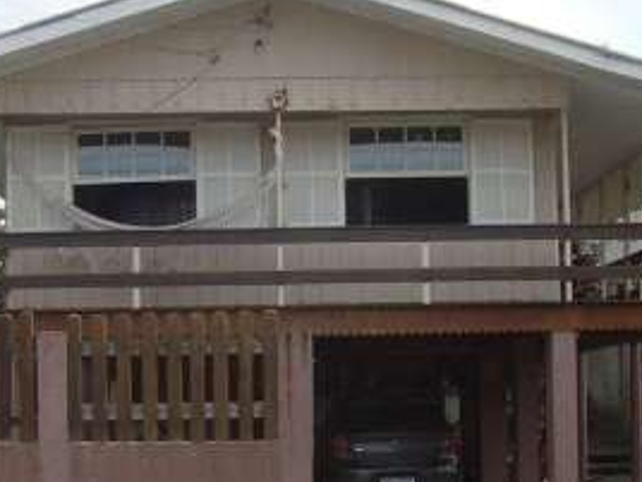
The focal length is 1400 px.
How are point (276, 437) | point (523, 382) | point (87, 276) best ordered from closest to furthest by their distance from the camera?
point (276, 437)
point (87, 276)
point (523, 382)

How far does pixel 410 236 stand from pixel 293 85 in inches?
88.5

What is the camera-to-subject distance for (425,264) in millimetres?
14713

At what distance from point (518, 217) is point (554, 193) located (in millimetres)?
477

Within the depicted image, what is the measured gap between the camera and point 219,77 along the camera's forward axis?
49.7 ft

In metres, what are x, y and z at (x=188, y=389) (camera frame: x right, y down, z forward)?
(-0.92, 1.03, 9.67)

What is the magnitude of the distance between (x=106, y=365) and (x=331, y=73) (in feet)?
21.0

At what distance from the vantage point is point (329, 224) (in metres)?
15.5

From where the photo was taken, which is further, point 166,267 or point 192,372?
point 166,267

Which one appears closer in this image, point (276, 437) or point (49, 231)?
point (276, 437)

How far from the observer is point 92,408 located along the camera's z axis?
9.65 meters

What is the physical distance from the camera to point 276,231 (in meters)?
13.8

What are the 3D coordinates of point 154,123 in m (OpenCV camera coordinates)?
(-1.82, -1.28, 15.35)

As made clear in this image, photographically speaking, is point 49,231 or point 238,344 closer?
point 238,344

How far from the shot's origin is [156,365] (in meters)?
9.70

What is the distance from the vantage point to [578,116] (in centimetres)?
1690

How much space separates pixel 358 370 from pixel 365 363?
0.18 m

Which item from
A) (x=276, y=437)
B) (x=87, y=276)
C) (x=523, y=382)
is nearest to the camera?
(x=276, y=437)

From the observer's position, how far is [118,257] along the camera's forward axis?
1448cm

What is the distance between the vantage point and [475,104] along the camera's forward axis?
15423 millimetres

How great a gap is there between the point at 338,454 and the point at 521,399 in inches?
104

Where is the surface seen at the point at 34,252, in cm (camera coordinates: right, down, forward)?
(-303, 12, 1473)

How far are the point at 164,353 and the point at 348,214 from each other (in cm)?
614
